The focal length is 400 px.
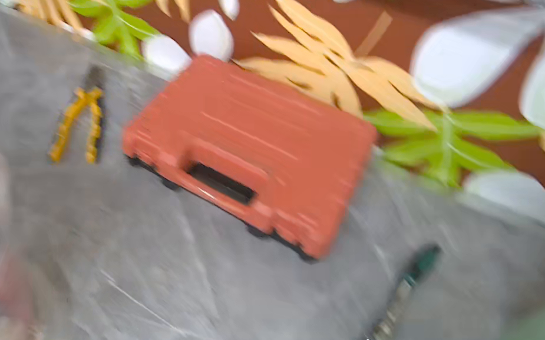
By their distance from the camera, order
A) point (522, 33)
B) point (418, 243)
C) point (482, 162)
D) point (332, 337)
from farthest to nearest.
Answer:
point (482, 162), point (418, 243), point (522, 33), point (332, 337)

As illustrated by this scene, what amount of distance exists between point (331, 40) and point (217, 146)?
0.19 m

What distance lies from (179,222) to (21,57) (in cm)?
38.7

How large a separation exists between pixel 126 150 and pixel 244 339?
0.787 ft

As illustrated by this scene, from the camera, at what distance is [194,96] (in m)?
0.50

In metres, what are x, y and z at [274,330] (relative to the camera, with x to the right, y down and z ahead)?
(-0.001, 0.150, 0.401)

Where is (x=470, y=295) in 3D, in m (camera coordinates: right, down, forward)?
(0.204, 0.126, 0.472)

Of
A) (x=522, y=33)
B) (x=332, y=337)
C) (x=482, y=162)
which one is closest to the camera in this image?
(x=332, y=337)

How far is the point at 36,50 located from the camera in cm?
58.9

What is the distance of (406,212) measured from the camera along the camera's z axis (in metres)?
0.52

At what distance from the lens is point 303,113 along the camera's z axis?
515mm

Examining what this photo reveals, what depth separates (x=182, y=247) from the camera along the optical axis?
43.3 centimetres

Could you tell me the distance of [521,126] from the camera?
50.4 centimetres

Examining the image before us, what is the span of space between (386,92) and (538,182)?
20.1cm

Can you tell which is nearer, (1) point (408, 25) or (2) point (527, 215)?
(1) point (408, 25)

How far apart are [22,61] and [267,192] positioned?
1.481ft

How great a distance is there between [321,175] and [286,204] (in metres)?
0.06

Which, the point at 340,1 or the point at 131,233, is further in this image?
the point at 340,1

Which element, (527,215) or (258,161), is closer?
(258,161)

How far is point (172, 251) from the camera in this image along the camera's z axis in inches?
16.87

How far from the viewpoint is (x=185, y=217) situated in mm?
458

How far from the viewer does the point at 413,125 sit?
21.65 inches

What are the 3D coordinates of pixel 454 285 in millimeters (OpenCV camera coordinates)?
(190, 118, 475)
